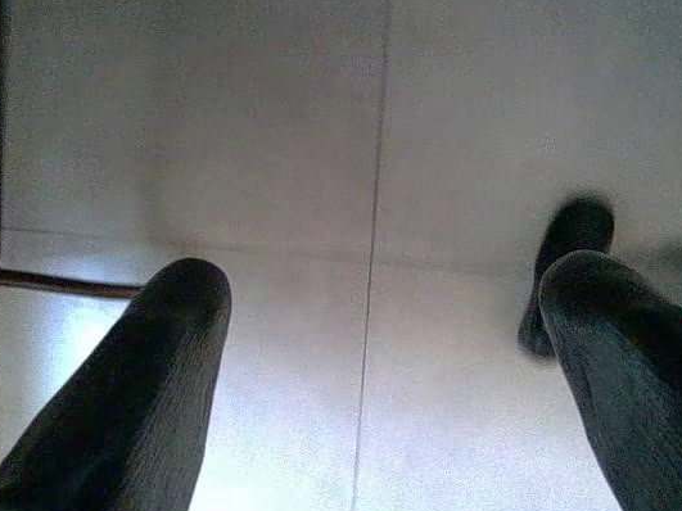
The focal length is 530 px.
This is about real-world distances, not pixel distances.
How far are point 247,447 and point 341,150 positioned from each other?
381mm

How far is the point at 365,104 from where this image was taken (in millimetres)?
591

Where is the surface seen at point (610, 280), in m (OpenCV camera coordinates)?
(0.045, 0.004, 0.086)

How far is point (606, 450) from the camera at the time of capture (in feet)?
0.26

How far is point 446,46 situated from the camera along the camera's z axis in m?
0.57

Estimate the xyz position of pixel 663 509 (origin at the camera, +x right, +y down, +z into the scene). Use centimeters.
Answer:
(4.1, 3.3, 6.5)

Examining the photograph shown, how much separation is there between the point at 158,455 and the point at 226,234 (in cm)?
57.7

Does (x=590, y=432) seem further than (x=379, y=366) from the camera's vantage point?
No

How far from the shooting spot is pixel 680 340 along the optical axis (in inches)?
2.68

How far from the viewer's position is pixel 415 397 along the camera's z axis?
61.7 centimetres

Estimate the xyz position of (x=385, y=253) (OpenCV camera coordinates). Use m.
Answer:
(0.052, -0.002, 0.603)

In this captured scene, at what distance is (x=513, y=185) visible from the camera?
0.57m

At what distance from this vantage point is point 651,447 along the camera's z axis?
0.07 meters

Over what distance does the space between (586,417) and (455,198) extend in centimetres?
51.3

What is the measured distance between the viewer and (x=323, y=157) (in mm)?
603

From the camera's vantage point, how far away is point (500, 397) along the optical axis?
60.0 centimetres

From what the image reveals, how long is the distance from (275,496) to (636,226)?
1.736ft

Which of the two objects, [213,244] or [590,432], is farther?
[213,244]

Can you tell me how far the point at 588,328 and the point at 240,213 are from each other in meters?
0.57

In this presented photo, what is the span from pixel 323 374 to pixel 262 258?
0.512 ft
